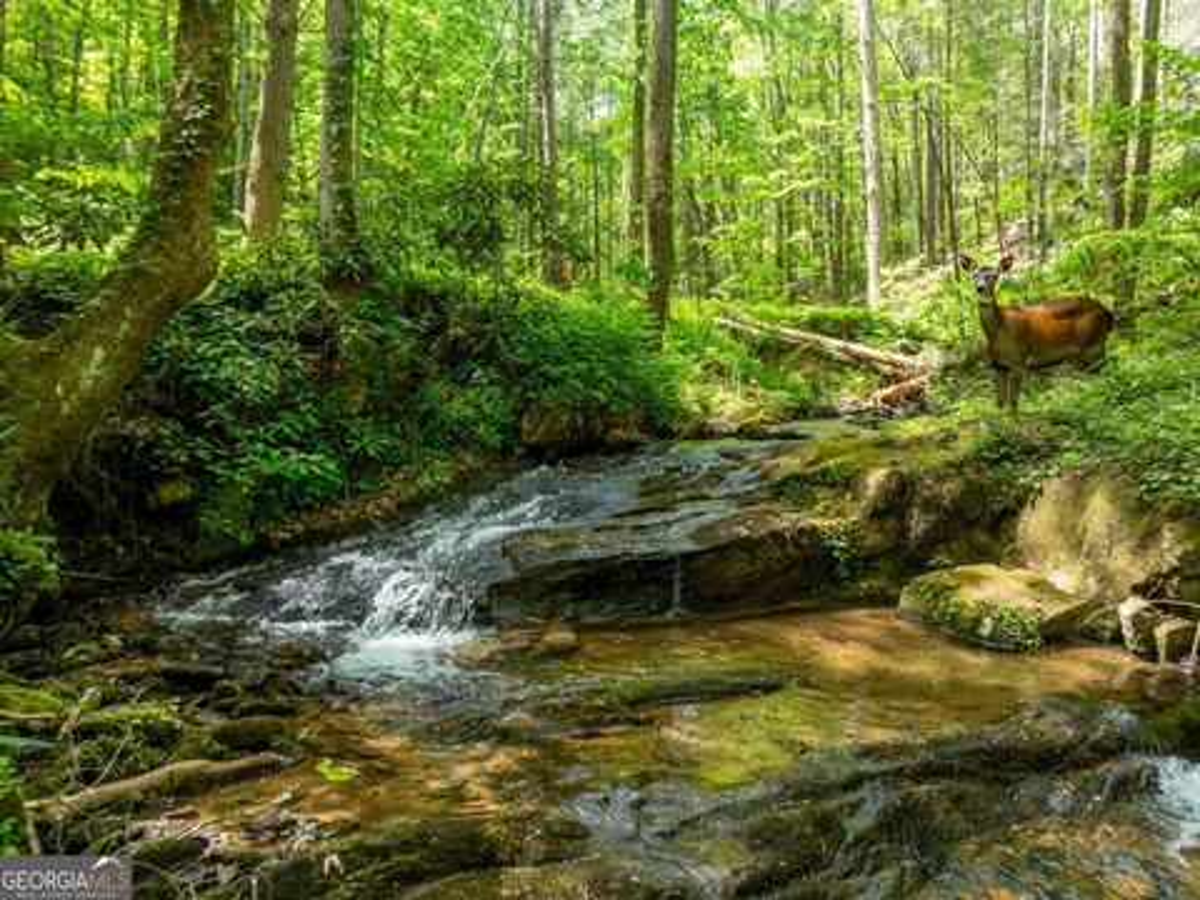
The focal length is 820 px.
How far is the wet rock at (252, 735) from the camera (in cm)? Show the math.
Edge pixels: (212, 732), (283, 732)
Real size ≈ 35.6 cm
Apparent size = 283 - 212 = 71 px
Distance = focal length × real size / apparent size = 820 × 35.6 / 71 = 411.2 cm
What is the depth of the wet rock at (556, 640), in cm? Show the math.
Edge pixels: (534, 643), (580, 641)
Real size ≈ 33.8 cm
Apparent size = √((580 - 534)² + (643 - 641)²) = 46 px
Distance = focal length × real size / apparent size = 820 × 33.8 / 46 = 602.5 cm
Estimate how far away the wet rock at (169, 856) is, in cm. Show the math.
Edge pixels: (132, 858), (206, 848)
Real size ≈ 26.4 cm
Apparent size = √((206 - 132)² + (858 - 848)²) = 75 px
Distance = focal length × real size / apparent size = 820 × 26.4 / 75 = 288.6 cm
